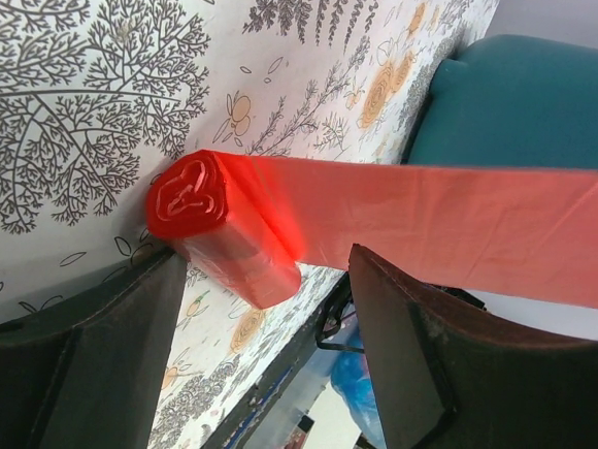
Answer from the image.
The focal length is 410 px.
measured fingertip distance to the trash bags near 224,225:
3 cm.
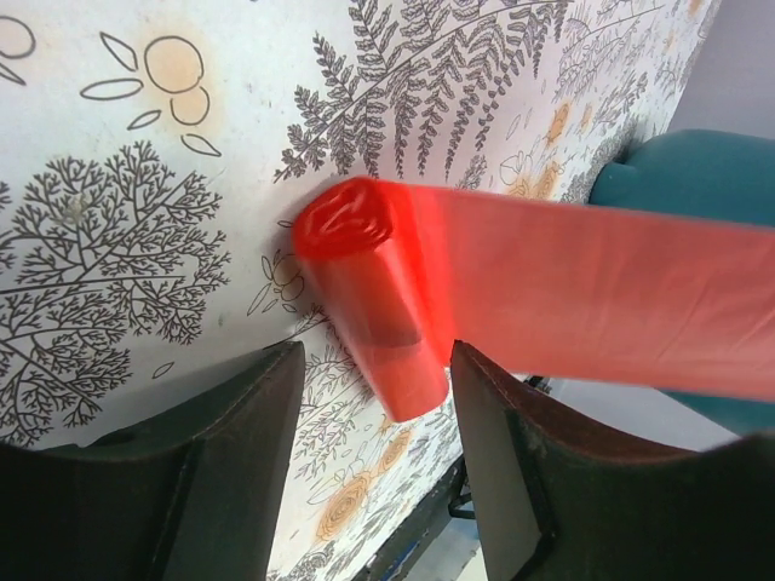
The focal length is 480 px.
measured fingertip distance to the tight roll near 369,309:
2 cm.
